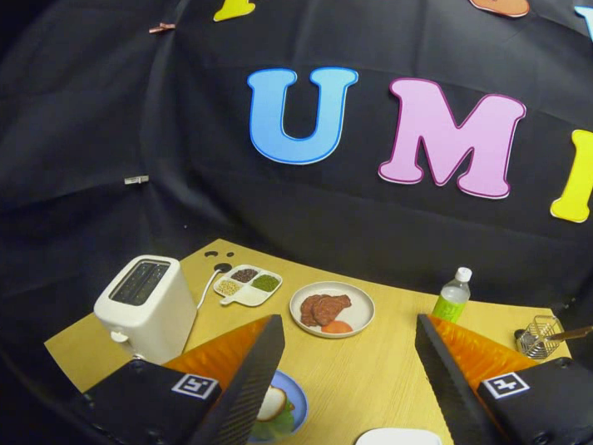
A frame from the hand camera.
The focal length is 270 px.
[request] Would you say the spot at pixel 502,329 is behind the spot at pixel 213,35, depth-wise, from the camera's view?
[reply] no
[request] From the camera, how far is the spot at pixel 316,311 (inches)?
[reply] 23.7 inches
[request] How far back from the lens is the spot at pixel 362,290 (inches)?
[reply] 28.3 inches
